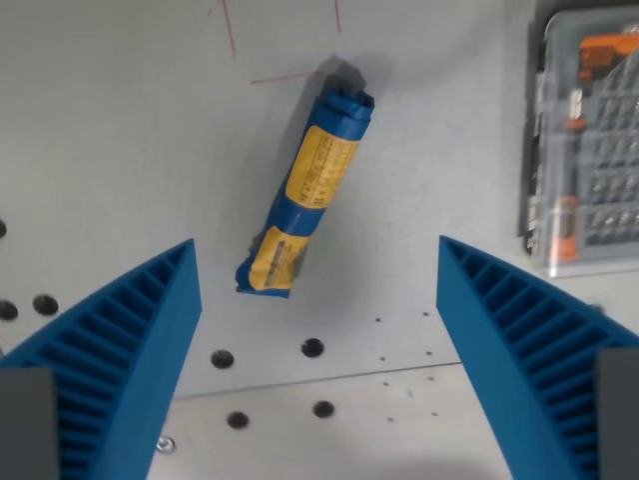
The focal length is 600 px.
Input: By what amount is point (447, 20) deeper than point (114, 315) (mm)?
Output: around 236 millimetres
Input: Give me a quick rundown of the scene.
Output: Two blue ribbed gripper fingers reach in from the lower left and right over a pale surface with dark round holes and a few red marks. A rolled-up blue and yellow wrapper lies between and beyond them. A clear tool case with orange parts is partly in view on the right.
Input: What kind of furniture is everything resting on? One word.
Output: Table
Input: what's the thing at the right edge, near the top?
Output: It's a clear plastic case holding a screwdriver with orange parts and rows of small bits.
